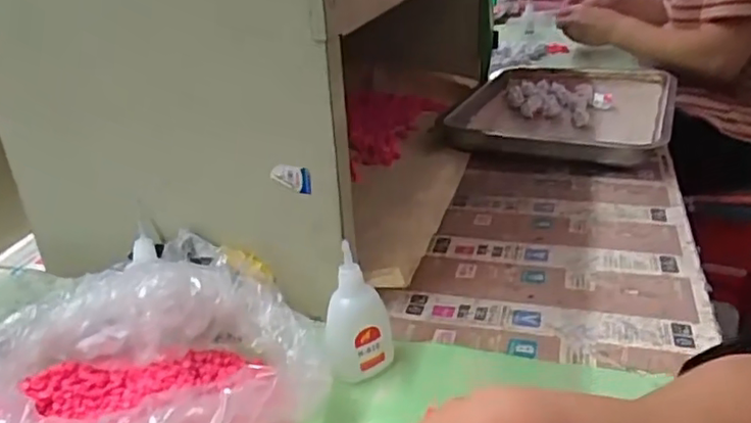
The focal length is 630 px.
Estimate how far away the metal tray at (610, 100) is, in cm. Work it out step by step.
Edge pixels: (443, 119), (672, 125)
Real span ≈ 27.5 cm
Span in pixels = sqrt((672 - 443)^2 + (125 - 119)^2) = 229 px
Distance = focal length * real span / span in pixels = 630 * 27.5 / 229 = 75.7 cm
